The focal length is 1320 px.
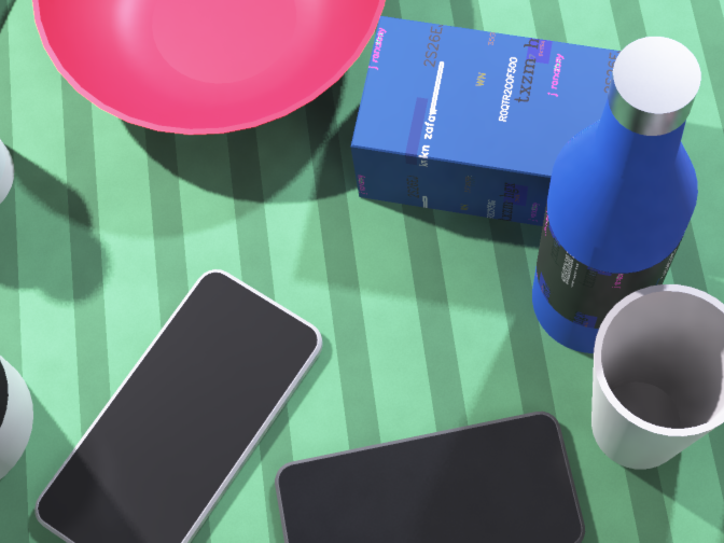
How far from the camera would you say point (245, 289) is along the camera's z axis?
673mm

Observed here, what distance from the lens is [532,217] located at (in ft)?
2.211

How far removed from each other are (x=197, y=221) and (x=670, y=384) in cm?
25.6

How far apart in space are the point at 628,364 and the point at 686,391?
0.030 metres

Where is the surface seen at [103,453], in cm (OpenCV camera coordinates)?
(-12.5, 8.8, 64.8)

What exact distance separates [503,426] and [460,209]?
0.384ft

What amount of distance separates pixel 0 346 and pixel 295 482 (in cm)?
17.0

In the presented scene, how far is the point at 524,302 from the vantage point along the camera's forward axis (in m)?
0.670

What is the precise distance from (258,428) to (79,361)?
101 millimetres

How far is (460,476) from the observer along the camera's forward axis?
633mm

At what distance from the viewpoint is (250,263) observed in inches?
27.04

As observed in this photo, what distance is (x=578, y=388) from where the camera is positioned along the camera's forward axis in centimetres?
65.2

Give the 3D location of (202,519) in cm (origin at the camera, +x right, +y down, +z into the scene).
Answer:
(-7.6, 11.9, 63.5)

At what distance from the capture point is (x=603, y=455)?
25.19 inches

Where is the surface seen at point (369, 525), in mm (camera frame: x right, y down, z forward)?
(3, 120, 627)

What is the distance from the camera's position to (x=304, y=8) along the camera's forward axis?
0.733 m

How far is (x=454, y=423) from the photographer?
650mm
